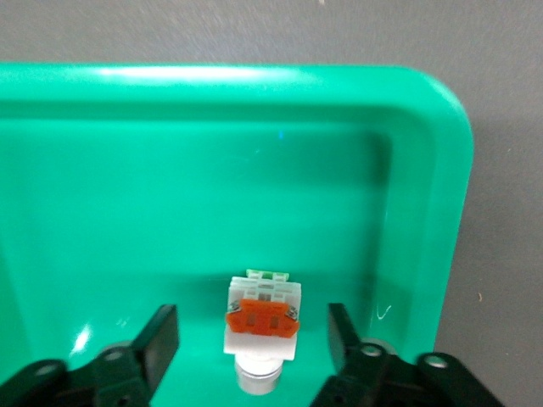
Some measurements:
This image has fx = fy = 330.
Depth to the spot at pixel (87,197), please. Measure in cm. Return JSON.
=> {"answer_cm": 17.6}
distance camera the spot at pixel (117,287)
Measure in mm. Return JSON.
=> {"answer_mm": 193}
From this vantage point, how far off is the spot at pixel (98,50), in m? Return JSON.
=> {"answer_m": 0.152}
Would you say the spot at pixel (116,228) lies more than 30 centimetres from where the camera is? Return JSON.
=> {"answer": false}
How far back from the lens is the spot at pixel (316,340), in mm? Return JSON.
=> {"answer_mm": 199}
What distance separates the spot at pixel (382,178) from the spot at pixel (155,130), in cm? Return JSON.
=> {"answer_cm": 11.5}
